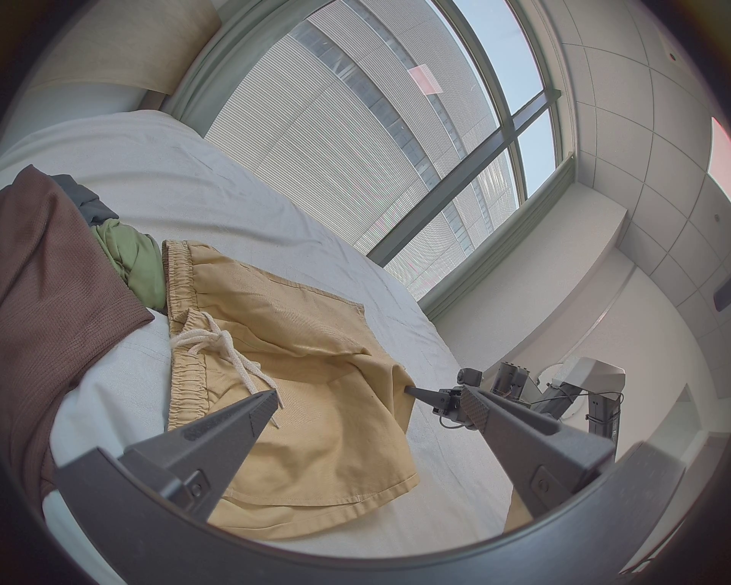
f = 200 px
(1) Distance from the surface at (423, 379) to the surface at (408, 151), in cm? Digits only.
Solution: 131.2
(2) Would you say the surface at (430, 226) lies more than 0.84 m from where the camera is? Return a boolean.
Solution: true
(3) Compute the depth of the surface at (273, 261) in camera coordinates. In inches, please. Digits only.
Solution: 16.0
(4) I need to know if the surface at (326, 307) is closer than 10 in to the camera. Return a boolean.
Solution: false
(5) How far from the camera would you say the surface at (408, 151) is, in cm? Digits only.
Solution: 109.4
